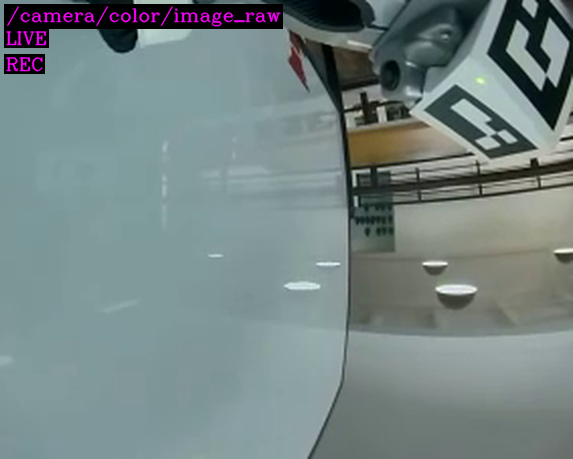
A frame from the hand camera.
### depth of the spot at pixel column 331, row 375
Around 83.8 centimeters.

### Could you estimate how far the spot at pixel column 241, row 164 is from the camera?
Around 30.4 centimeters.

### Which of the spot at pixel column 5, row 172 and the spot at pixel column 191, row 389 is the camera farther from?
The spot at pixel column 191, row 389.

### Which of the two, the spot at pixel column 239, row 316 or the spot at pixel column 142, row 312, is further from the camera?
The spot at pixel column 239, row 316.

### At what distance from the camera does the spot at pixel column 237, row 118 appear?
Around 29.9 centimeters.

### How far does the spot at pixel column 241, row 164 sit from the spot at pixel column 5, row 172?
Around 23.6 centimeters.

